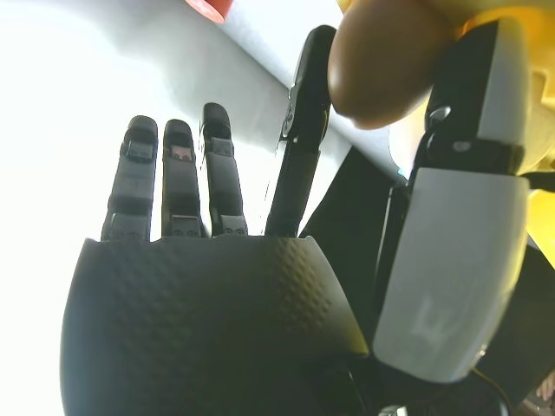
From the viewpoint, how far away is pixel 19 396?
31.2 centimetres

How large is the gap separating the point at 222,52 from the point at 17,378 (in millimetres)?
457

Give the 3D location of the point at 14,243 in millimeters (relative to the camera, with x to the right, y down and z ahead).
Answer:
(-268, 27, 264)

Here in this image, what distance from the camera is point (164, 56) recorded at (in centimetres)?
28.6

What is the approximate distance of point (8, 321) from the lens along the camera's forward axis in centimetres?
28.2

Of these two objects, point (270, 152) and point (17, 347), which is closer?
point (17, 347)

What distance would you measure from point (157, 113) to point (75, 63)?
8.4 cm

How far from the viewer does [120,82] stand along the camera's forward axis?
0.884 feet

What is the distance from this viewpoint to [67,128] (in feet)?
0.84

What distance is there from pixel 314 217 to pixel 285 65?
1.174ft

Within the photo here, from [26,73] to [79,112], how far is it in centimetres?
4.7

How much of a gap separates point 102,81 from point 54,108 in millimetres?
51

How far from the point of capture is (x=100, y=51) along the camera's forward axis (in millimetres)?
251

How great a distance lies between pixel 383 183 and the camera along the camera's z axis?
70.9 cm

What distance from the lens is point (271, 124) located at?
0.42 metres

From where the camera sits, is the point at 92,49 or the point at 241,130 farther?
the point at 241,130

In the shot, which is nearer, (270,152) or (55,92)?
(55,92)

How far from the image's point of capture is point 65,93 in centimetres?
24.6

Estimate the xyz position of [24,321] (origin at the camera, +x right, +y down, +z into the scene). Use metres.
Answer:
(-0.285, 0.118, 0.291)

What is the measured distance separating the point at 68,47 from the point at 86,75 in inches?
1.01

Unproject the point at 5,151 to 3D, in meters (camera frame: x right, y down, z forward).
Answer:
(-0.250, -0.059, 0.237)
